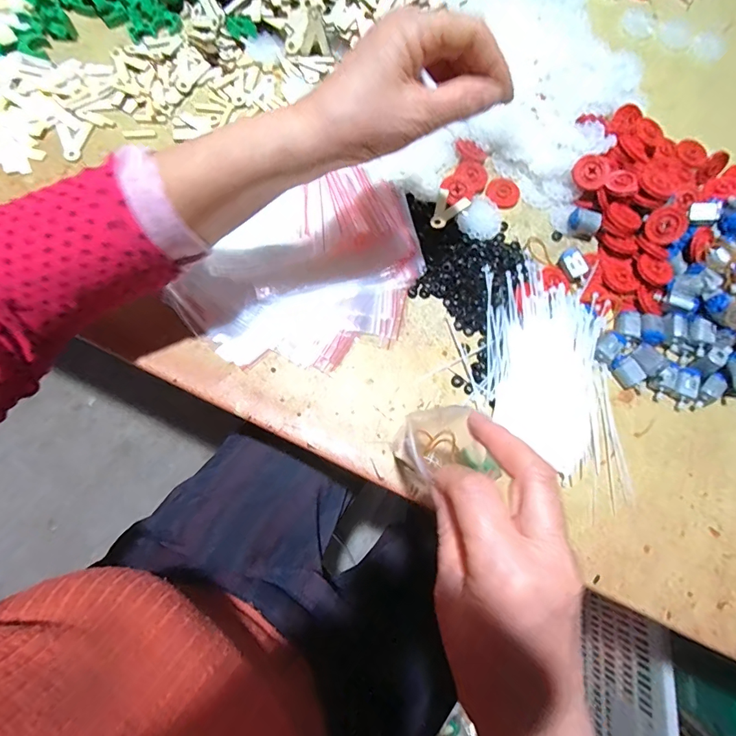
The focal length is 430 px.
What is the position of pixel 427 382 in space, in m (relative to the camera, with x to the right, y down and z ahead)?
(0.051, 0.012, 0.368)

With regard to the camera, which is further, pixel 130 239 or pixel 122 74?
pixel 122 74

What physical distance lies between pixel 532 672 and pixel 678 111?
0.581 meters

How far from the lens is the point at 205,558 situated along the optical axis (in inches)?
15.78

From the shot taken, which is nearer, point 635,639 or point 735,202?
point 735,202

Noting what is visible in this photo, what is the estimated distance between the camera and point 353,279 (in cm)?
38.3

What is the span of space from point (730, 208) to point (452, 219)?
0.260 metres

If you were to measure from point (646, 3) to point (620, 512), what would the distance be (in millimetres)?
586

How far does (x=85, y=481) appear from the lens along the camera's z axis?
0.985m

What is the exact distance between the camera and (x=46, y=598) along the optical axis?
24.8cm

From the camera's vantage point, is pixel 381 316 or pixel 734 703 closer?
pixel 381 316

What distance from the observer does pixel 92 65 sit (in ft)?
1.403

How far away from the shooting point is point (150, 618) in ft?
0.841

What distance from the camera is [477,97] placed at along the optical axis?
0.257 metres

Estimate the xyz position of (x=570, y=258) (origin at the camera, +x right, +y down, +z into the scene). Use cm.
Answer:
(18.5, -10.0, 39.5)

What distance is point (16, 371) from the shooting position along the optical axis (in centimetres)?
26.3

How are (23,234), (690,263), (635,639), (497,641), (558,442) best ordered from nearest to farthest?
(497,641) < (23,234) < (558,442) < (690,263) < (635,639)

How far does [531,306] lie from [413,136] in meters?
0.182

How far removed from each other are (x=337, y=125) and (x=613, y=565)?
1.204ft

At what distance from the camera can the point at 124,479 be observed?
3.286ft

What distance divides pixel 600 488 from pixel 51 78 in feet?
2.062

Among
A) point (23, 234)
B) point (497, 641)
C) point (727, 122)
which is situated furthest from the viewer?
point (727, 122)

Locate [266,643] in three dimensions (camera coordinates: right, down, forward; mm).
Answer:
(-83, 225, 354)
